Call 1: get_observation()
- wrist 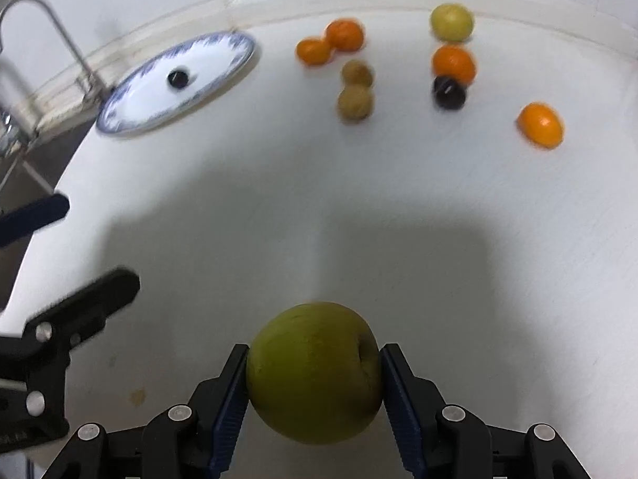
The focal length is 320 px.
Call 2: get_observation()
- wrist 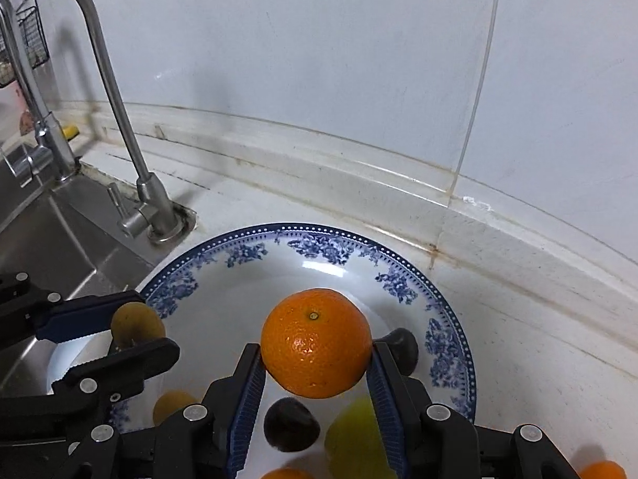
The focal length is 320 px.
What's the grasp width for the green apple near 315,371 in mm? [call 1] 44 mm wide.
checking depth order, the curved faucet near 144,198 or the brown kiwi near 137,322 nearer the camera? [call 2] Looks like the brown kiwi.
